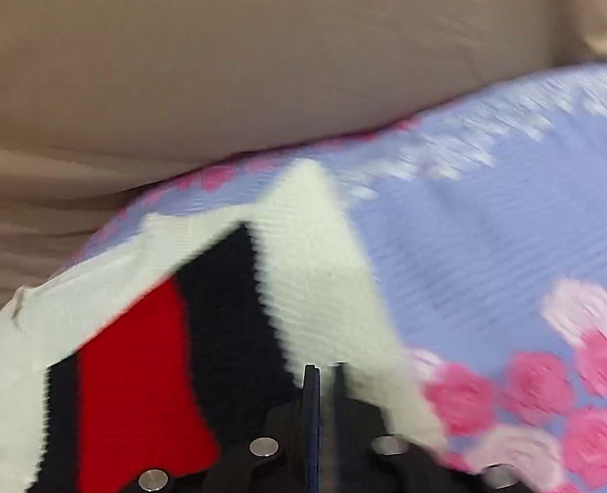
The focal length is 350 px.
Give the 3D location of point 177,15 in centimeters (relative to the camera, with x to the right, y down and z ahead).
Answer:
(-8.7, -16.0, 19.8)

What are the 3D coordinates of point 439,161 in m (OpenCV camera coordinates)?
(0.073, -0.047, 0.181)

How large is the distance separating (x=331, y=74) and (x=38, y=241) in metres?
0.39

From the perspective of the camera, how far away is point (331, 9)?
0.21 metres

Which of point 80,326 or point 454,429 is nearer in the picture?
point 454,429

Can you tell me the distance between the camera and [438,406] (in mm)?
107

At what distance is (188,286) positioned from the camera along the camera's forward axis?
0.19 metres

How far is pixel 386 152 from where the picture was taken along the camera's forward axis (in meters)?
0.21

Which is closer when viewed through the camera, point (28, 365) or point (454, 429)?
point (454, 429)

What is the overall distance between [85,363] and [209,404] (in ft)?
0.36

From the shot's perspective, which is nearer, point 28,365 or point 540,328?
point 540,328

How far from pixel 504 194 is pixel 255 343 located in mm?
135

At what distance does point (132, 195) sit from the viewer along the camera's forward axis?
34.2 cm

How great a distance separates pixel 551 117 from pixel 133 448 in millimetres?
287

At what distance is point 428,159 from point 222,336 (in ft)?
0.46

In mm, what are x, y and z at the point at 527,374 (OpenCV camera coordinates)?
(77, 42, 100)

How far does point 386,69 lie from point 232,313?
0.693 feet

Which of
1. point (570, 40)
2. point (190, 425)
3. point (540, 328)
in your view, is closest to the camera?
point (540, 328)

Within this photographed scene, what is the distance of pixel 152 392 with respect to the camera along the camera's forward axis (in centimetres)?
15.5

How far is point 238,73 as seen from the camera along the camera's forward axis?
24.0 centimetres

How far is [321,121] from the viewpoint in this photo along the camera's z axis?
0.28 meters

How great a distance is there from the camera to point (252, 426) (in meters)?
0.12

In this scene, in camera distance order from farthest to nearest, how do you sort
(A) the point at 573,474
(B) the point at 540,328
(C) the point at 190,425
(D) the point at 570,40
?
(D) the point at 570,40 > (C) the point at 190,425 > (B) the point at 540,328 > (A) the point at 573,474
